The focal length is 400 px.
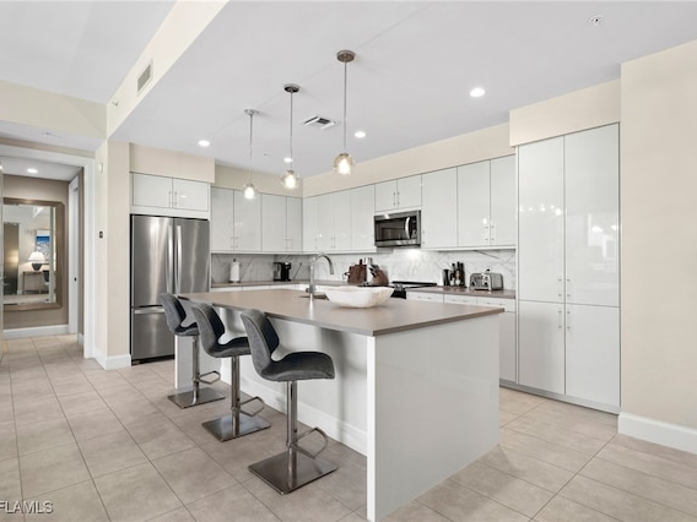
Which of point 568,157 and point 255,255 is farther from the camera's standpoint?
point 255,255

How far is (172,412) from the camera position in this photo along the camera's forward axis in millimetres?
3355

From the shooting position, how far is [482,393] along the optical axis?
8.35ft

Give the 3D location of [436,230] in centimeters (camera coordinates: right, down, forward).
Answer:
(106, -36, 482)

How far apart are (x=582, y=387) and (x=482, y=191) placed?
7.06 ft

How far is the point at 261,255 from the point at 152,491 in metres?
4.86

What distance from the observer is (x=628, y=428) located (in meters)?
2.79

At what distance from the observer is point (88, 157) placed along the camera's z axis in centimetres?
521

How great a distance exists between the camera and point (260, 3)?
2160 mm

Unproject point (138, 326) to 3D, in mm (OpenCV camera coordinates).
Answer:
(-2535, 792, 4945)

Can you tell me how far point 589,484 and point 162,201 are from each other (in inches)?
203

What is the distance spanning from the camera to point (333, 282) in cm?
646

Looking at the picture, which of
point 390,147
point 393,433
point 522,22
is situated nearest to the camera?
point 393,433

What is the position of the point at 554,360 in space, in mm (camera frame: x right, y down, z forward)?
(1805, 878, 3483)

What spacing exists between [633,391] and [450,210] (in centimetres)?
255

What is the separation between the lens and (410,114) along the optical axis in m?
3.86

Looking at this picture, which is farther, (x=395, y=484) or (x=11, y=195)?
(x=11, y=195)

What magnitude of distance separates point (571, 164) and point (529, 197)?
0.44 meters

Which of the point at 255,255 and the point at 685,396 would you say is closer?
the point at 685,396

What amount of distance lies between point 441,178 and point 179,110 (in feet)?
9.44

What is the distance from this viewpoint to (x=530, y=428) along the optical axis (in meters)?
2.95

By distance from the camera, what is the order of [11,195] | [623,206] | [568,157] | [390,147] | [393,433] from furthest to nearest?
[11,195], [390,147], [568,157], [623,206], [393,433]

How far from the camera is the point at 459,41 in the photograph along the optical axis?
8.33 ft
